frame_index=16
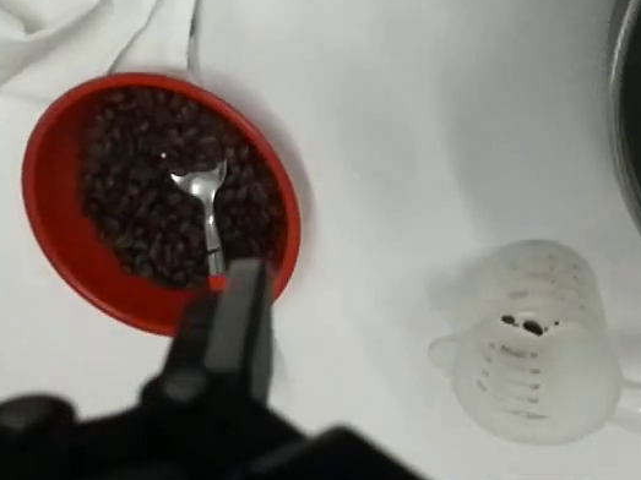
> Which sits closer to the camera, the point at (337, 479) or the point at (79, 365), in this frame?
The point at (337, 479).
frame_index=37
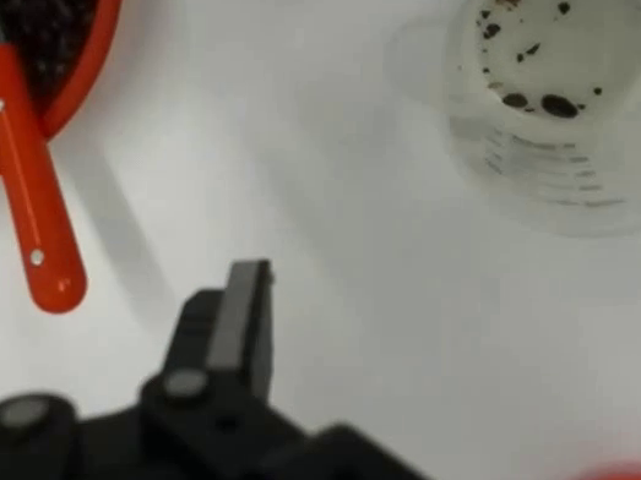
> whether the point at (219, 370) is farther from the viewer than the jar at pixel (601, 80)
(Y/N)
N.
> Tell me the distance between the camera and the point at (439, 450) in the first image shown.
~59.2 cm.
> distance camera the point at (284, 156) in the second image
~32.7 cm.
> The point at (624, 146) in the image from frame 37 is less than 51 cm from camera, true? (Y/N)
Y.
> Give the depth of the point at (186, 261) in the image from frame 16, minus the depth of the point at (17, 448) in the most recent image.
44.0 cm.
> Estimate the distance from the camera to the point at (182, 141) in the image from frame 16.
~51.3 cm.
